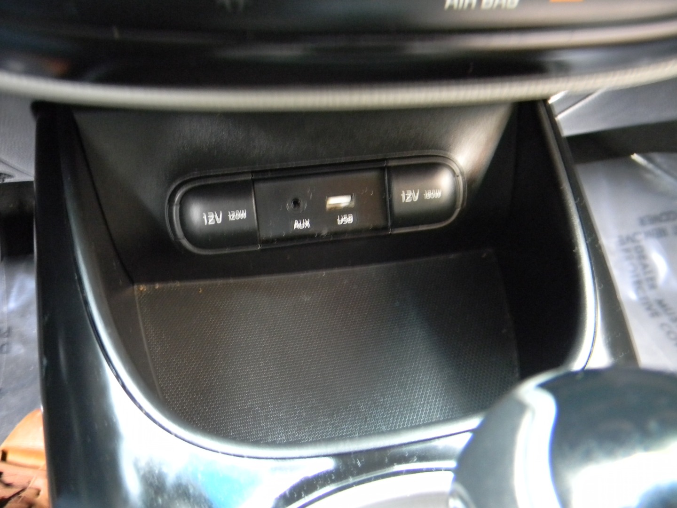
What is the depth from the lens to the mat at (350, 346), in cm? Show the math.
Edges: (152, 370), (513, 332)
True span parallel to the image plane ≈ 14.5 cm
Apparent span = √((513 − 152)² + (370 − 332)²) = 363 px
Focal length ≈ 550 px
Distance from the camera = focal length × true span / apparent span = 550 × 14.5 / 363 = 22.0 cm
